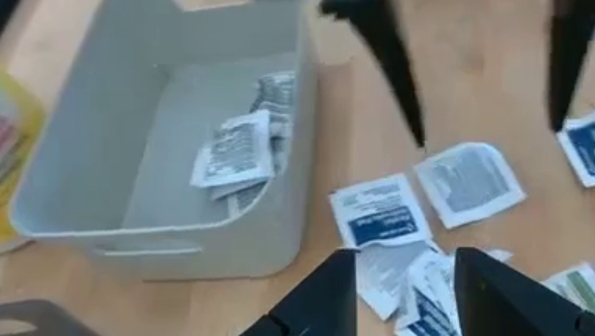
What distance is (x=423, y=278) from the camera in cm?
26.4

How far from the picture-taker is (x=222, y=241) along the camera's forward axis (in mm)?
250

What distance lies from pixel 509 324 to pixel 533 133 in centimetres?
25.7

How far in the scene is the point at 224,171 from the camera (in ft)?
1.08

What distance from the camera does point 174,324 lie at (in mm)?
299

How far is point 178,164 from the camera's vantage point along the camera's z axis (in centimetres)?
36.1

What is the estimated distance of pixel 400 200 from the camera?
29.7cm

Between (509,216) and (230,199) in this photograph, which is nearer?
(509,216)

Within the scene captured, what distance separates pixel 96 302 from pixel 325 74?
8.49 inches

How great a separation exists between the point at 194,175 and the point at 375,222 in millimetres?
121

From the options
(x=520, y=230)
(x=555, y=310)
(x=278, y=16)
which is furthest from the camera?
(x=278, y=16)

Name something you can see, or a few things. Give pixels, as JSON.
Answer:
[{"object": "light grey bin", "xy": [131, 218]}]

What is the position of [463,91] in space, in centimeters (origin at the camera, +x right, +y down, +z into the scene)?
(11.2, -5.2, 33.1)

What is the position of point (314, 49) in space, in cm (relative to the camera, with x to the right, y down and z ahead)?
(1.4, -9.1, 39.2)

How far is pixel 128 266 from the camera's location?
0.29 meters

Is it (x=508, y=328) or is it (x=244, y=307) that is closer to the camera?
(x=508, y=328)

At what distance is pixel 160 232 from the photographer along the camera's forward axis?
0.24 m

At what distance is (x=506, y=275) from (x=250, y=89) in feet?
1.02
